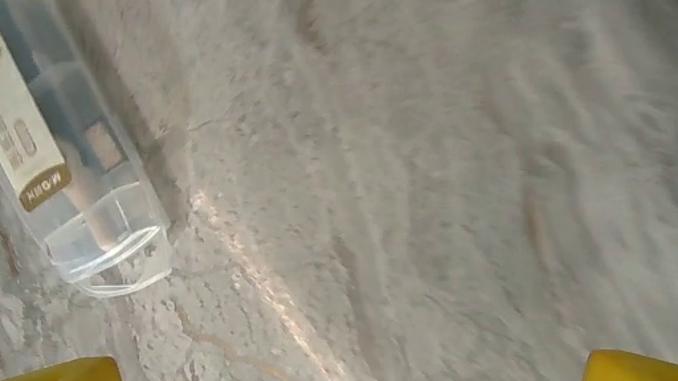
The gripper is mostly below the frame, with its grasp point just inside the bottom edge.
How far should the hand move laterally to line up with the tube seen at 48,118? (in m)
Left by 0.103 m.

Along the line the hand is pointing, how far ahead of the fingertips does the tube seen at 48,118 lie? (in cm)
9.7 cm.

